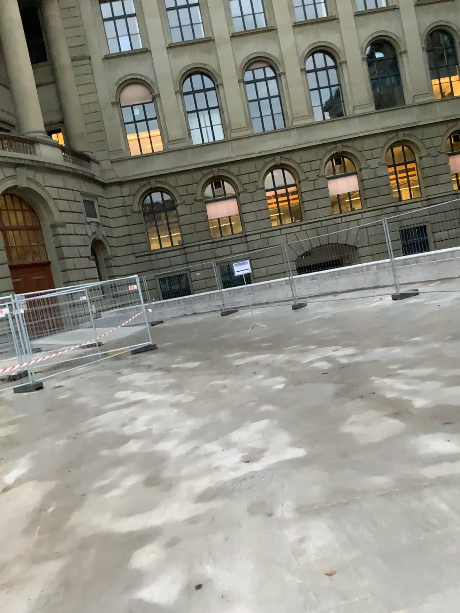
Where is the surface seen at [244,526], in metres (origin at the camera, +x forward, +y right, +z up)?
(2.85, 0.09, -1.27)

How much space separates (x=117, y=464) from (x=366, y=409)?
225 centimetres

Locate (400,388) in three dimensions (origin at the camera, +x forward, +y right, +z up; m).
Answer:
(4.97, 1.67, -0.86)

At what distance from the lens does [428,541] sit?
2381mm

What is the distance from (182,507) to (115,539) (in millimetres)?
454

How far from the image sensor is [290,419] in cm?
475

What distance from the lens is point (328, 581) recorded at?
7.27 feet

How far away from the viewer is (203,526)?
2955mm

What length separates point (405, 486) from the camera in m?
2.95

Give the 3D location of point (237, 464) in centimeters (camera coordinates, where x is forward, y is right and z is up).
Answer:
(386, 6, -125)

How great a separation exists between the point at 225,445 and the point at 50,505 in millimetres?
1449

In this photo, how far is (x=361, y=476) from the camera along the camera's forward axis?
3201 mm

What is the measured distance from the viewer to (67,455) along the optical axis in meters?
4.97

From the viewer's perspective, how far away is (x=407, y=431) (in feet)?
12.5

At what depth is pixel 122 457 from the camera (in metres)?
4.57
